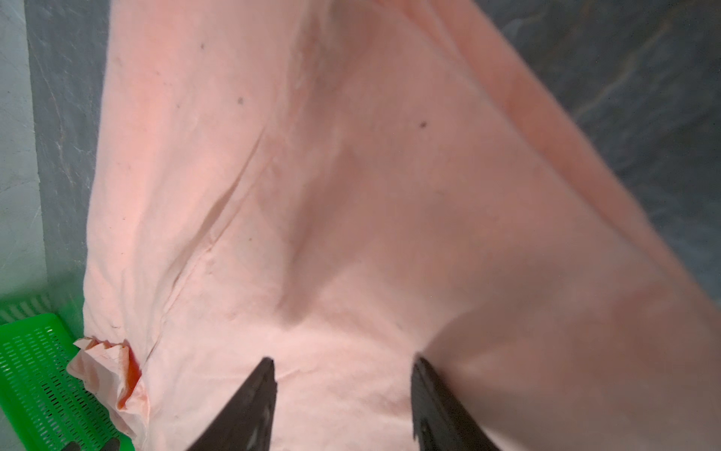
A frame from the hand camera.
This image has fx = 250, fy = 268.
[request] Is the arm lined up on the cloth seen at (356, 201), give or take 3 cm? True or false?
[reply] false
[request] How far should the end effector advance along its axis to be level with the cloth? A rough figure will do.
[reply] 2 cm
